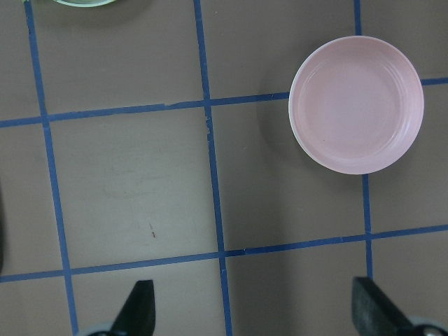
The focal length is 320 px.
From this photo, how wide is the pink plate, in cm?

20.3

